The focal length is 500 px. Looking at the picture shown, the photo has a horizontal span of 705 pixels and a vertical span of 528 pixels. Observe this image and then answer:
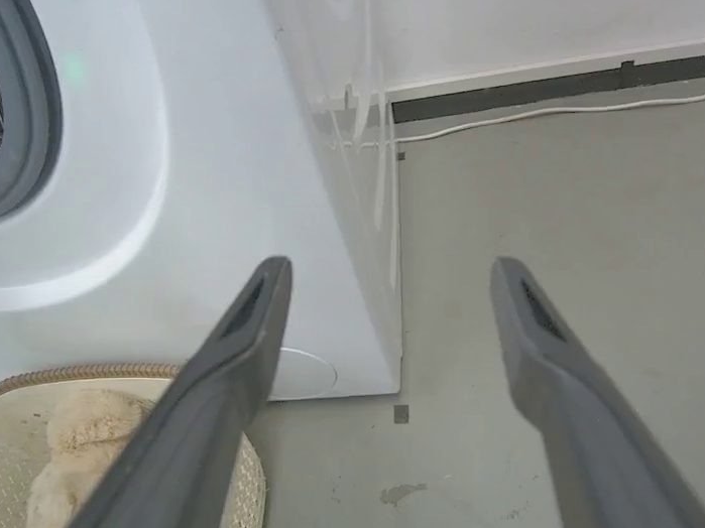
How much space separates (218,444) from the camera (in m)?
0.07

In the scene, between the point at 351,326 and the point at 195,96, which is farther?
the point at 351,326

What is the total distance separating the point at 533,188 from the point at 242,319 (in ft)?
2.27

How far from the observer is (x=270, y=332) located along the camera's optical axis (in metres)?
0.09

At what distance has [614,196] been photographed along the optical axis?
0.67m

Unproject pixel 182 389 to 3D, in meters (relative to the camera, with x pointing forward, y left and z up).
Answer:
(0.079, 0.027, -0.020)

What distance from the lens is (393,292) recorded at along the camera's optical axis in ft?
1.83

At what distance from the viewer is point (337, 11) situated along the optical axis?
1.291 feet

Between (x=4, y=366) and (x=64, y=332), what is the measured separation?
122 millimetres

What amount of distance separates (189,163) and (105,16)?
8.7 centimetres

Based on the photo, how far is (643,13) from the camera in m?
0.70

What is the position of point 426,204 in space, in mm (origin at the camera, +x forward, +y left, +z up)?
(746, -112, 92)

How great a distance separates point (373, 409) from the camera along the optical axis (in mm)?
554

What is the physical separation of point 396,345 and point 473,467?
141mm

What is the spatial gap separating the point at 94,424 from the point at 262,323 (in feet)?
1.50

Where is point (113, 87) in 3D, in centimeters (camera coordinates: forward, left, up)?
(28.5, 13.8, 10.2)

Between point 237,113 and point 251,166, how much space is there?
0.04 metres

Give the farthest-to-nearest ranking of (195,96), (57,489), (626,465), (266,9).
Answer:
1. (57,489)
2. (195,96)
3. (266,9)
4. (626,465)

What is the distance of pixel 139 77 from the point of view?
10.88 inches

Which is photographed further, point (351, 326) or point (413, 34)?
point (413, 34)

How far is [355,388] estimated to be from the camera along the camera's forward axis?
1.709 feet

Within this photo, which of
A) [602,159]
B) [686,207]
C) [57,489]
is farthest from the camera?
[602,159]
